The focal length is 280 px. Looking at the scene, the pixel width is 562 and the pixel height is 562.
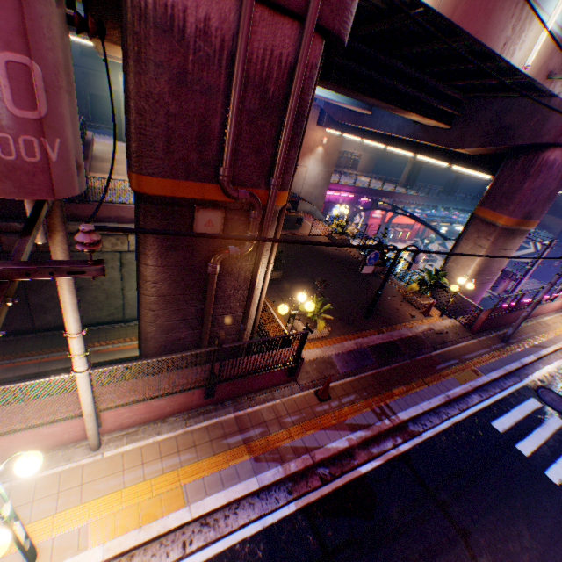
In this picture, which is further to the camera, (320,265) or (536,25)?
(320,265)

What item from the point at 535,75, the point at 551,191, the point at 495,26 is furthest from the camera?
the point at 551,191

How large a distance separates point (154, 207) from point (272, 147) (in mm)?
2620

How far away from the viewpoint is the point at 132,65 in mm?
4195

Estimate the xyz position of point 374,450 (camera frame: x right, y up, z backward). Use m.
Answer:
(2.43, -4.40, -7.32)

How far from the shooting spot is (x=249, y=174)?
18.9 feet

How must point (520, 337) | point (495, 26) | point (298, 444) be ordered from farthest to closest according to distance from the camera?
point (520, 337) → point (495, 26) → point (298, 444)

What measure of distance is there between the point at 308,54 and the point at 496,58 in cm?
705

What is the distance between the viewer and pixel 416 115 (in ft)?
39.3

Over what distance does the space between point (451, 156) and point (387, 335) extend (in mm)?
10332

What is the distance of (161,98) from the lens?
445 centimetres

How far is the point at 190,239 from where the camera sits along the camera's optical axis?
603cm

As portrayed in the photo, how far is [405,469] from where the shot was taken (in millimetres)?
7082

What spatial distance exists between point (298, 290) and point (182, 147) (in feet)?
27.6

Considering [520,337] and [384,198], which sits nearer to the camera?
[520,337]

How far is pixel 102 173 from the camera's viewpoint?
19.8 metres

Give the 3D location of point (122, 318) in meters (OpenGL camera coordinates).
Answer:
(-9.33, -2.20, -16.55)

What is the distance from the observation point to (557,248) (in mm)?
44812

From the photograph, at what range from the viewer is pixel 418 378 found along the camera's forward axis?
9695mm

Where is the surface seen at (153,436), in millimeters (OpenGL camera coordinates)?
(-2801, -3417, -6160)

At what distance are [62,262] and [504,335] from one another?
16.4 metres

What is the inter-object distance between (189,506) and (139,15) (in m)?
8.05

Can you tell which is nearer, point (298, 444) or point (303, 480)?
point (303, 480)
